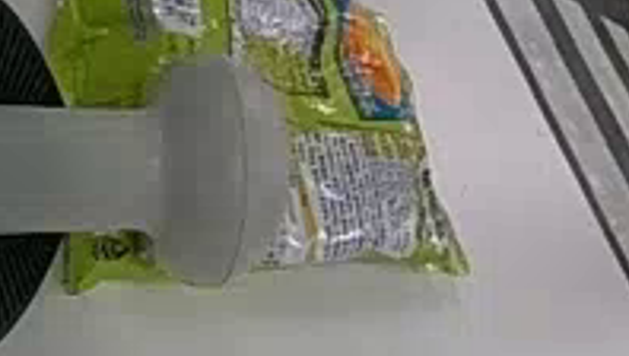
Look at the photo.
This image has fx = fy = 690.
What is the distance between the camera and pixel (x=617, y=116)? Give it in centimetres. ~392.9 centimetres.
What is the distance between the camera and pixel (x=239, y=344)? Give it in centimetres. ~27.4 centimetres.
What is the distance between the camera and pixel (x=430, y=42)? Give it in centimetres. ~55.1 centimetres.
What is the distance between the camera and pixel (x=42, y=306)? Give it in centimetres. ~22.1 centimetres.
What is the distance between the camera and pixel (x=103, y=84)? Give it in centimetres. ~25.7 centimetres.
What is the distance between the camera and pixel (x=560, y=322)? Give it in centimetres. ~48.8 centimetres.
